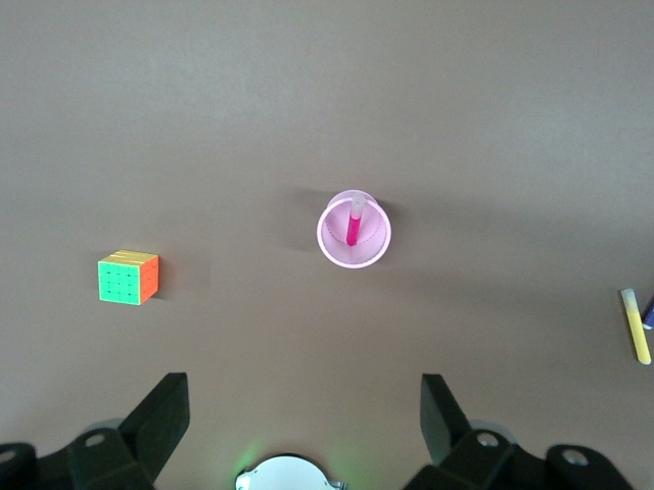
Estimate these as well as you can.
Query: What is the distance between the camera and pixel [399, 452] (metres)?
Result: about 0.689 m
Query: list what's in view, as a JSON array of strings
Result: ["pink cup", "pink marker", "puzzle cube", "yellow marker", "blue object at right edge", "white rounded object at bottom edge", "black gripper fingers"]
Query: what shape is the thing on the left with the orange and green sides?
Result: a cube
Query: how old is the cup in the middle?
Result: I can't tell its age from a photo.
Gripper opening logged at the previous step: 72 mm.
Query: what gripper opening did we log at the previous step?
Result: The logged gripper opening was 72 mm.
